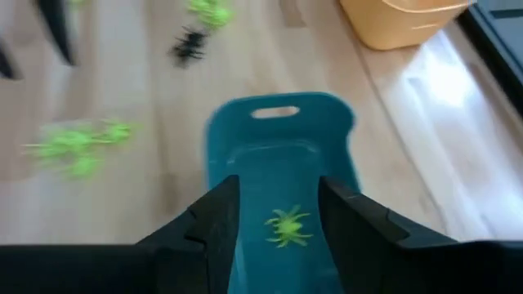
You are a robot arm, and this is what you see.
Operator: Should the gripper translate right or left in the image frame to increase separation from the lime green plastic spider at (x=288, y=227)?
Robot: left
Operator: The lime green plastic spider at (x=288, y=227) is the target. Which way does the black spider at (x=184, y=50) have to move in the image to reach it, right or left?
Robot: right
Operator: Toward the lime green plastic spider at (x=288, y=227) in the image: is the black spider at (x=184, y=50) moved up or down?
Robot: down
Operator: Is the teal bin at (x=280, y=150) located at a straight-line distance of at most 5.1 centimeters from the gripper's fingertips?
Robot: No.
